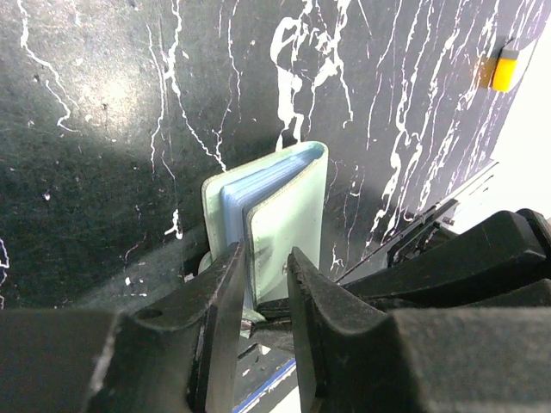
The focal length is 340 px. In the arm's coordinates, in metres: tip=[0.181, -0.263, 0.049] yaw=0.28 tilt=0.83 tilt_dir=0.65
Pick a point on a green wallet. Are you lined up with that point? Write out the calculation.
Green wallet: pixel (284, 221)
Going straight down, the gripper lands at: (257, 246)
Gap right in the image ≈ 0.021 m
Gap up in the image ≈ 0.001 m
Image right, in the arm's axes = (cos(yaw), sin(yaw)) = (cos(0.28), sin(0.28)) = (0.961, 0.276)
Image up, in the arm's axes = (-sin(yaw), cos(yaw)) = (-0.276, 0.961)
Move = gap right × image right + gap up × image up = 0.021 × (0.961, 0.276) + 0.001 × (-0.276, 0.961) = (0.020, 0.007) m
Target = tip + move = (0.181, -0.263) + (0.020, 0.007) = (0.201, -0.256) m
Length of the move = √(0.020² + 0.007²) = 0.021 m
Lined up (within 0.02 m)? 0.021 ≥ 0.02, so no
